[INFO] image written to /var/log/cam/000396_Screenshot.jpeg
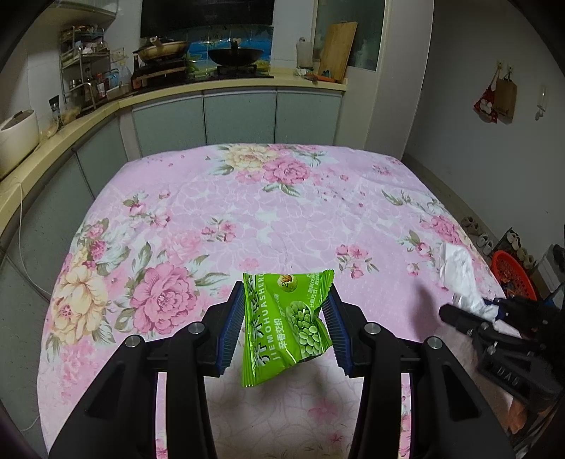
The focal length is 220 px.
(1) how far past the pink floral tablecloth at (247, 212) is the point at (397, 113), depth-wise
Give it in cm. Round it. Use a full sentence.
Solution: Seen from the camera, the point at (397, 113) lies further off than the pink floral tablecloth at (247, 212) by about 58 cm.
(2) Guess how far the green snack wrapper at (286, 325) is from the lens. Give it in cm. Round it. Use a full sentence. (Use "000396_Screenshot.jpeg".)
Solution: Along the camera's viewing axis, the green snack wrapper at (286, 325) is 9 cm out.
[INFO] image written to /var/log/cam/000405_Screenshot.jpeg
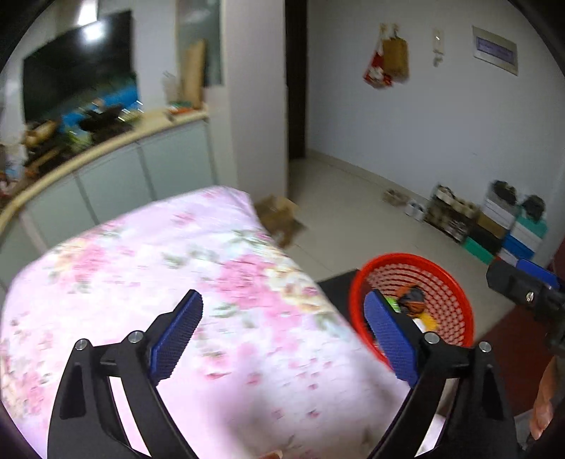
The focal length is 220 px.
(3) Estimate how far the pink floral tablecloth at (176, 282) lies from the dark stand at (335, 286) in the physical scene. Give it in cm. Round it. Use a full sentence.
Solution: Going straight from the dark stand at (335, 286) to the pink floral tablecloth at (176, 282) covers 35 cm.
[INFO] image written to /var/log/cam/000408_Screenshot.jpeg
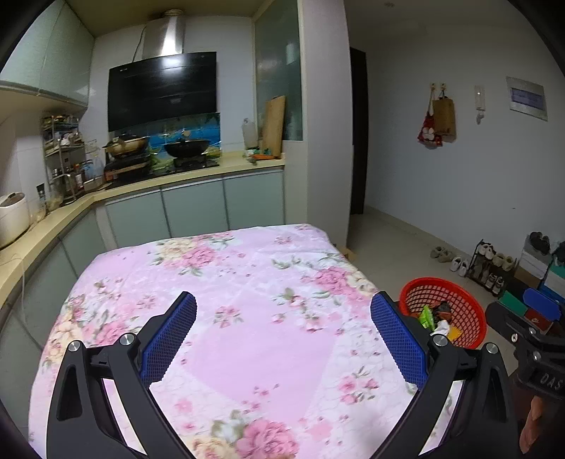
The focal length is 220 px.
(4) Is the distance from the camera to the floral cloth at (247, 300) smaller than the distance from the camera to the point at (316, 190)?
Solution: Yes
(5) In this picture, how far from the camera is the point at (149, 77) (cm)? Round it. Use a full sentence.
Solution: In this image, the depth of the point at (149, 77) is roughly 103 cm.
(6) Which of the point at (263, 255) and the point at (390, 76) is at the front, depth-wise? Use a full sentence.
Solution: Of the point at (390, 76) and the point at (263, 255), the one nearer the lens is the point at (263, 255).
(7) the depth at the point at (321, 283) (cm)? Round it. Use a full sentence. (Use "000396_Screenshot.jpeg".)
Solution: From the lens, the point at (321, 283) is about 11 cm away.
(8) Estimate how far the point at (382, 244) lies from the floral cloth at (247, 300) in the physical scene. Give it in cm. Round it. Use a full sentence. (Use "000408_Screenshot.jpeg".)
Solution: Going straight from the floral cloth at (247, 300) to the point at (382, 244) covers 180 cm.
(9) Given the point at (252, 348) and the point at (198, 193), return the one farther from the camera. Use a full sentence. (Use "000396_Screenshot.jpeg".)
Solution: Of the point at (252, 348) and the point at (198, 193), the camera is farther from the point at (198, 193).
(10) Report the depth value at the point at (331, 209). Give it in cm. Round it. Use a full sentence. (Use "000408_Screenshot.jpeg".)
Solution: Relative to the camera, the point at (331, 209) sits at a depth of 125 cm.
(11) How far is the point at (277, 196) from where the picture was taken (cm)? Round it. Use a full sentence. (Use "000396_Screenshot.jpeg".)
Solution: The point at (277, 196) has a depth from the camera of 31 cm.
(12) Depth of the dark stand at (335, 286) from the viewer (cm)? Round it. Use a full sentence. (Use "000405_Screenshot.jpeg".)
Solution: By my estimate, the dark stand at (335, 286) is 48 cm from the camera.
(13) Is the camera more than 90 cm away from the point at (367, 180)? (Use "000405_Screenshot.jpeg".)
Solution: Yes
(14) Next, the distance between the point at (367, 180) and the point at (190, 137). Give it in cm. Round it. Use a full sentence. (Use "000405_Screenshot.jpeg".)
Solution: Measured in 3D, the distance from the point at (367, 180) to the point at (190, 137) is 165 cm.
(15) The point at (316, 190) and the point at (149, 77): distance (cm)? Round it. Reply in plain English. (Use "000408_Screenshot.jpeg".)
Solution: Straight-line distance, the point at (316, 190) to the point at (149, 77): 143 cm.
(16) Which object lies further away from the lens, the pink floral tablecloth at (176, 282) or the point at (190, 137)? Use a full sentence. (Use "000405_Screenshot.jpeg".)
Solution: Of the pink floral tablecloth at (176, 282) and the point at (190, 137), the camera is farther from the point at (190, 137).
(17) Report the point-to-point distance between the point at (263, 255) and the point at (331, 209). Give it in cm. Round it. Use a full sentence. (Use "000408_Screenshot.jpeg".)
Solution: distance from the point at (263, 255) to the point at (331, 209) is roughly 87 cm
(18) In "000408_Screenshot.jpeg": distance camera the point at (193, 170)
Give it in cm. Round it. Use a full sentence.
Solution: The point at (193, 170) is at a depth of 115 cm.
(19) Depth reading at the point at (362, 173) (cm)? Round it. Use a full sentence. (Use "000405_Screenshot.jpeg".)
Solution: Seen from the camera, the point at (362, 173) lies at a depth of 201 cm.
